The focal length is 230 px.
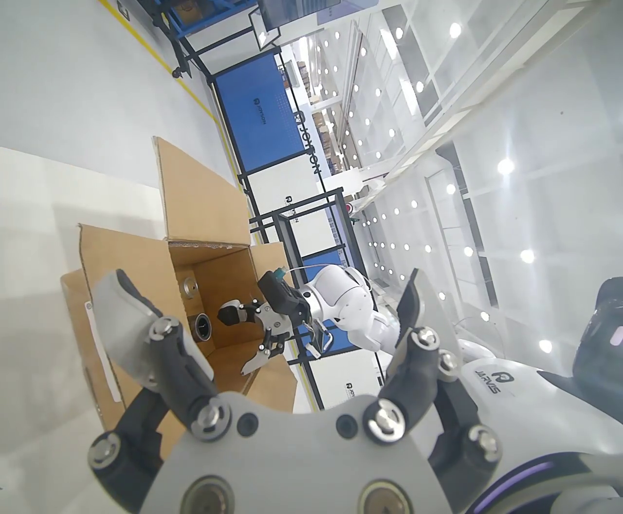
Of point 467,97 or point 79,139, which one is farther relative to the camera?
point 467,97

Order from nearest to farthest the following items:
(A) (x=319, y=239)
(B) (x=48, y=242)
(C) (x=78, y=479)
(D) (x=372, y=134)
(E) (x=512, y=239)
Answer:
(C) (x=78, y=479) < (B) (x=48, y=242) < (A) (x=319, y=239) < (E) (x=512, y=239) < (D) (x=372, y=134)

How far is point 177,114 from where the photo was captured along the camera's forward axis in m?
2.146

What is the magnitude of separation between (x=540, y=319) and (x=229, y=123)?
606.9 centimetres

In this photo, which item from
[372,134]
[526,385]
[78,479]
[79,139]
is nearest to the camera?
[78,479]

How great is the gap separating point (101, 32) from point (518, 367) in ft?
8.977

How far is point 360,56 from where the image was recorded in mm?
4821

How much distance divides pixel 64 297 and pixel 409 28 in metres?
6.017

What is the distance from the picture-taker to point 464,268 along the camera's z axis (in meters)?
5.039

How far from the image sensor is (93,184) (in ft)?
1.227

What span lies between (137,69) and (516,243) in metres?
5.730

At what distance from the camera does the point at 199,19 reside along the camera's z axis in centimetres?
244.7

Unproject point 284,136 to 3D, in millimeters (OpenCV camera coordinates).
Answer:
(-189, -1737, 3203)

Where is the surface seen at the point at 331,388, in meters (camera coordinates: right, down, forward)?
(0.496, 1.879, 3.402)

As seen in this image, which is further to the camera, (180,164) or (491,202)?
(491,202)

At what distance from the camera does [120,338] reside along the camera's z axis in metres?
0.076

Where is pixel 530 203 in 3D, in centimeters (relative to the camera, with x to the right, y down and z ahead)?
(383.0, -94.7, 359.7)

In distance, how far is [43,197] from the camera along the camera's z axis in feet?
0.943

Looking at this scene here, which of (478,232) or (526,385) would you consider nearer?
(526,385)

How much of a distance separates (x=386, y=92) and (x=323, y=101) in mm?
1410

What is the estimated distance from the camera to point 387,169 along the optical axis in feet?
18.021

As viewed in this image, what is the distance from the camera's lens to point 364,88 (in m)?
5.222

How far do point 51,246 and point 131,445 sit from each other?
0.352 metres
